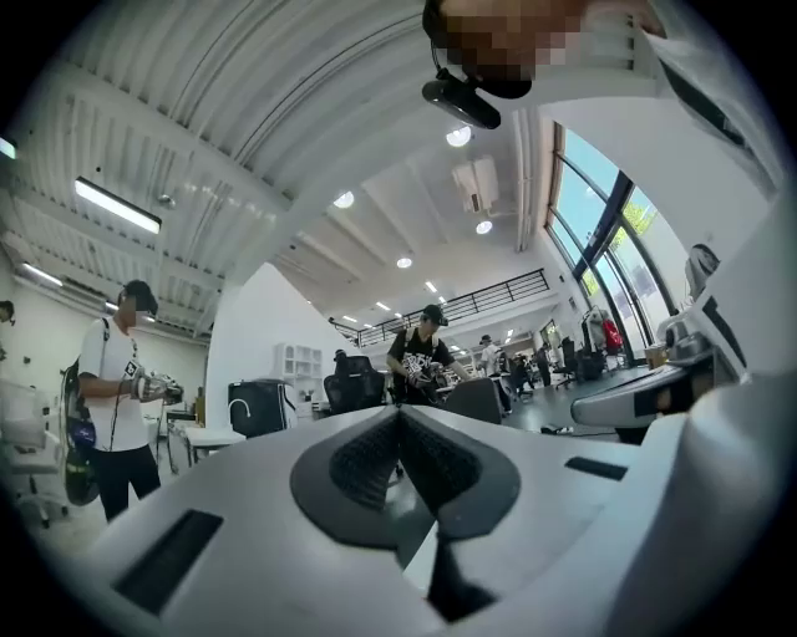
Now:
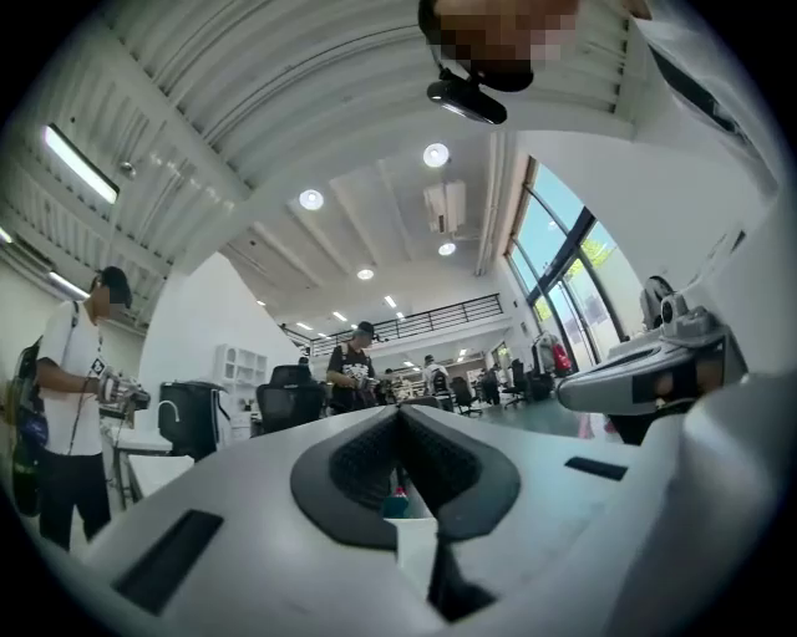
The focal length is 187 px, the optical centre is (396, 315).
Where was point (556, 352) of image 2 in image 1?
[606, 328]
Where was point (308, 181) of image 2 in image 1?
[342, 185]
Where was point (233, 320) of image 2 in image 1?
[286, 320]
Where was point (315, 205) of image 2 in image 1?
[347, 203]
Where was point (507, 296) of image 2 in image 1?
[552, 271]
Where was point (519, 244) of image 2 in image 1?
[559, 214]
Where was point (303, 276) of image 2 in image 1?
[344, 272]
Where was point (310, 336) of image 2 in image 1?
[357, 328]
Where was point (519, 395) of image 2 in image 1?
[571, 375]
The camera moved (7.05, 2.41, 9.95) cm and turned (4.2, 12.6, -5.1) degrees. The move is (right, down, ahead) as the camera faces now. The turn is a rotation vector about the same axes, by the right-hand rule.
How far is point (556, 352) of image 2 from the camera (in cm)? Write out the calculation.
In image 1: (606, 328)
Lens distortion: too large to triangulate
Estimated depth ≈ 335.0 cm
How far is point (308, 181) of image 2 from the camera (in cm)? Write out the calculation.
In image 1: (342, 185)
Lens distortion: too large to triangulate
Estimated depth ≈ 119.1 cm
